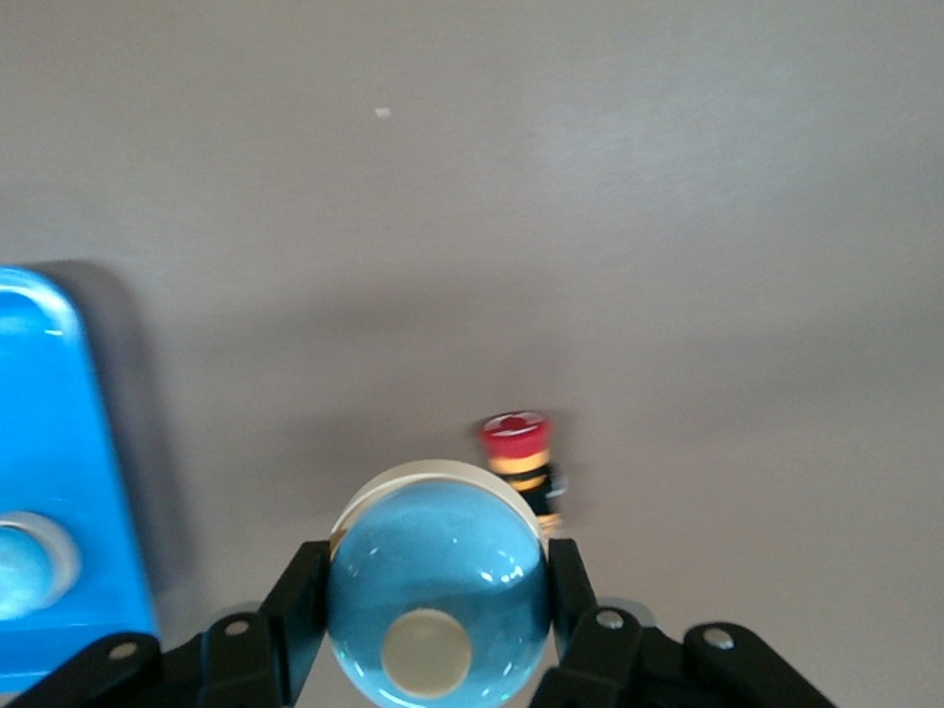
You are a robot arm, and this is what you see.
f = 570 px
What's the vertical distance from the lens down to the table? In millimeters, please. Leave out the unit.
325
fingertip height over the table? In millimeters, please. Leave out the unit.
179
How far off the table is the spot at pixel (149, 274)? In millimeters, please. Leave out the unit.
0
